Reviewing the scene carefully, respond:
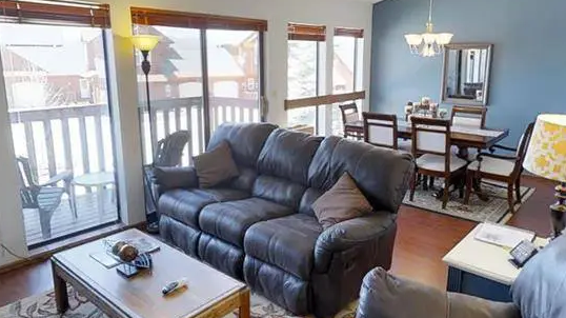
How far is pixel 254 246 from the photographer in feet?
9.21

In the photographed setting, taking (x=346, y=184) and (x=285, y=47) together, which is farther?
(x=285, y=47)

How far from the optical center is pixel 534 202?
460 cm

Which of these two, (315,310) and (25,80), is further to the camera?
(25,80)

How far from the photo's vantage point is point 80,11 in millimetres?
3437

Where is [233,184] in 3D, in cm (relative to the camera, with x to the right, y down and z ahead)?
(-42, 21, 371)

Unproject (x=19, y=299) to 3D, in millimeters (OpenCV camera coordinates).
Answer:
(-1724, 916, 2920)

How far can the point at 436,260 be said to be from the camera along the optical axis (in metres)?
3.36

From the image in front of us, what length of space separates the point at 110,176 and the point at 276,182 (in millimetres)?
1553

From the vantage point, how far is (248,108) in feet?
16.8

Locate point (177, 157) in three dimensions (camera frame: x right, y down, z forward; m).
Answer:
(-1.00, -0.02, 4.16)

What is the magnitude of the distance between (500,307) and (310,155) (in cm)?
185

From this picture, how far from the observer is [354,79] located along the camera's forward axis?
6873 mm

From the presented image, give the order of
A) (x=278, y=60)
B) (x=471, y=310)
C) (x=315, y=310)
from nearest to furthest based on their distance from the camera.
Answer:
(x=471, y=310) < (x=315, y=310) < (x=278, y=60)

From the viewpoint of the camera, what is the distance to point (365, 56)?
6.85 metres

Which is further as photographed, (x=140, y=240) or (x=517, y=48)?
(x=517, y=48)

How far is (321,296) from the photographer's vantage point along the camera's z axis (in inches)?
101

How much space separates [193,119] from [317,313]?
2615 millimetres

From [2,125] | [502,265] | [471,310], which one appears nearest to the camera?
[471,310]

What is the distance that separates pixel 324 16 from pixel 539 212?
3.53 meters

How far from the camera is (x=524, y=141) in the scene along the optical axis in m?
4.10

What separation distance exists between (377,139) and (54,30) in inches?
128

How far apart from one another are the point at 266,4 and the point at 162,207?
8.83ft
